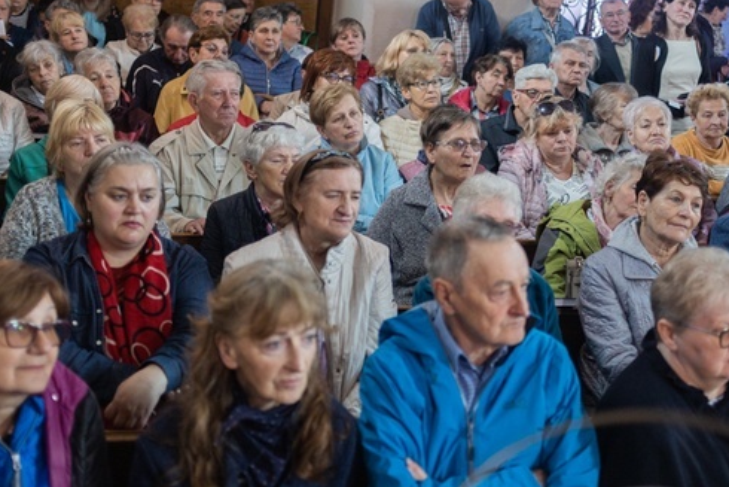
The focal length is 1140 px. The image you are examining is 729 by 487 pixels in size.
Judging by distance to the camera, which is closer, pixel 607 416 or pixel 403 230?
pixel 607 416

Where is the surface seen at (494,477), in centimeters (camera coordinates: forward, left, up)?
(255, -29, -52)

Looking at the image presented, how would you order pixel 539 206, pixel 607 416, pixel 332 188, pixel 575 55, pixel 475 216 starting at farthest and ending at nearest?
pixel 575 55 > pixel 539 206 > pixel 332 188 > pixel 475 216 > pixel 607 416

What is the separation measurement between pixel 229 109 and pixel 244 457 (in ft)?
9.86

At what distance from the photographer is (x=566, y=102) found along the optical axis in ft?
19.1

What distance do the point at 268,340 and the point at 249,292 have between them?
4.3 inches

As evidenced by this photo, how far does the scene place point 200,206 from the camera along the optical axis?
5069 mm

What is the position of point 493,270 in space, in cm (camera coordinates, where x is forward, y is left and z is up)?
(265, -30, -6)

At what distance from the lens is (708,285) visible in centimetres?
269

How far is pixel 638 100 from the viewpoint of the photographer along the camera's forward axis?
5847 millimetres

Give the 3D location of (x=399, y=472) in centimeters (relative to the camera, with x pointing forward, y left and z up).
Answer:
(248, -8, -50)

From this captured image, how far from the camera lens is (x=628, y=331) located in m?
3.64

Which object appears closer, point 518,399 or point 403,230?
point 518,399

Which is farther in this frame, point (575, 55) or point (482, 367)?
point (575, 55)

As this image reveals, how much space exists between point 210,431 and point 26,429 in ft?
1.22

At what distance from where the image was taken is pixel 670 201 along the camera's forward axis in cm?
378

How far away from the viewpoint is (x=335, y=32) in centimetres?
806

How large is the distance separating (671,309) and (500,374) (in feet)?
1.48

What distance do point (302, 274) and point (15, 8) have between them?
752cm

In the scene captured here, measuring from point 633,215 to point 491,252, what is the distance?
1.76 metres

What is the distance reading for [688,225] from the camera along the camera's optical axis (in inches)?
148

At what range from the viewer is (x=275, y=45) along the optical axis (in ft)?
24.8

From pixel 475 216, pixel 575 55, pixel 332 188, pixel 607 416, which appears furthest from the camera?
pixel 575 55
